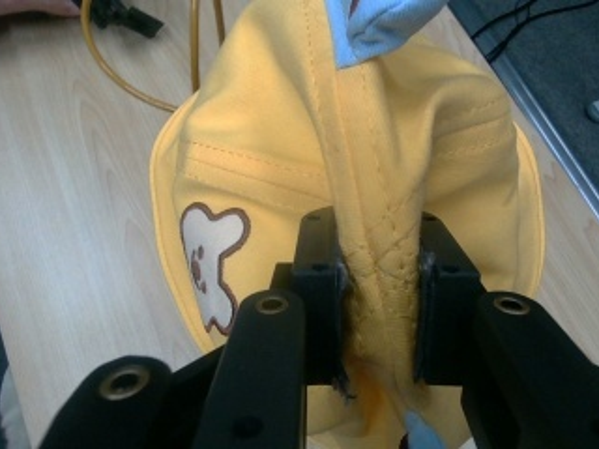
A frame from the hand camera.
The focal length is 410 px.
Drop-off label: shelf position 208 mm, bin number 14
Give me the depth of the yellow hat at (371, 178). (in metres) The camera sees the yellow hat at (371, 178) at a depth of 0.081 m.
Tell me the distance between the spot at pixel (349, 86) and the spot at pixel (259, 296). (in metres) Measured point to point, the spot at pixel (349, 86) and the spot at pixel (259, 296) are 0.044 m apart.
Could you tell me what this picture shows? A black two-fingered gripper is pinching a yellow fabric item with a bear-like patch and light blue details, above a pale wooden surface with a cable nearby.
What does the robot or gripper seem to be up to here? It seems to be gripping a soft item, perhaps to pick it up or move it.
How far back from the lens is the spot at pixel (349, 86)? (in metres) The spot at pixel (349, 86) has a depth from the camera of 0.080 m.
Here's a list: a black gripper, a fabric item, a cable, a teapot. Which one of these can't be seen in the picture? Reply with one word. Teapot
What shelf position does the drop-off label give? The label gives a shelf position of 208 mm.
